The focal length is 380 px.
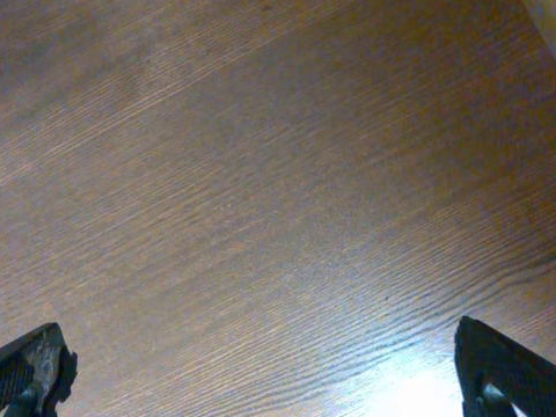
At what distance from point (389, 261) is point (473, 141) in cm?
12.1

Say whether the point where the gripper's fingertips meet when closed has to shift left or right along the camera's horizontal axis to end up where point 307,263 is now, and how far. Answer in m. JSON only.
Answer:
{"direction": "right", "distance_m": 0.032}

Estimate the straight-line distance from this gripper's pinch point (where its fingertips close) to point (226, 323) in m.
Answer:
0.220

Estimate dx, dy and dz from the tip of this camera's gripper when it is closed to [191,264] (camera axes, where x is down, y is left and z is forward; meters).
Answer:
(0.012, 0.063, 0.210)

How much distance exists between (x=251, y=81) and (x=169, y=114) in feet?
0.245

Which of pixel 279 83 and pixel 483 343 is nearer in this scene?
pixel 483 343

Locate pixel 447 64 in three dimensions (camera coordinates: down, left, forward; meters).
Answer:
(-0.121, -0.141, 0.326)

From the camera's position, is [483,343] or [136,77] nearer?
[483,343]

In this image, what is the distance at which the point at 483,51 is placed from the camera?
0.329 m

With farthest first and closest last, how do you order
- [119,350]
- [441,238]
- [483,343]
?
[441,238] > [119,350] > [483,343]

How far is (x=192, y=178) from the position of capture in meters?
0.308

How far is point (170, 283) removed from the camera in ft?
0.992

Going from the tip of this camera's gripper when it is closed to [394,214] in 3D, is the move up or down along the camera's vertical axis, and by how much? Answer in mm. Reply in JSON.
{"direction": "up", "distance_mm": 29}

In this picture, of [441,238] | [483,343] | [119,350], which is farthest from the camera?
[441,238]

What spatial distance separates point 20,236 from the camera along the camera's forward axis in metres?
0.296

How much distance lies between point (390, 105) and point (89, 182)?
26.0cm

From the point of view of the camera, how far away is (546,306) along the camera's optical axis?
0.318 m

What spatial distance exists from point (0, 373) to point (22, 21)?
1.170 feet

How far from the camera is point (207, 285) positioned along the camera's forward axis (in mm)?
304

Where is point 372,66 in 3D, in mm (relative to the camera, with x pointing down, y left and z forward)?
(-120, -79, 323)

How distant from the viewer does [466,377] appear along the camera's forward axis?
87mm

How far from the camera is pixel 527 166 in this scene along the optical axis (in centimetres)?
32.4

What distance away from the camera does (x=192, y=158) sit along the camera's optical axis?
1.015ft

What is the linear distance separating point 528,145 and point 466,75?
3.01 inches

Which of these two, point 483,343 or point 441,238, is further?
point 441,238

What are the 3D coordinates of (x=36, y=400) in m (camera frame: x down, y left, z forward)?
(0.040, 0.050, 0.073)

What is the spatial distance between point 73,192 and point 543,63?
0.408 metres
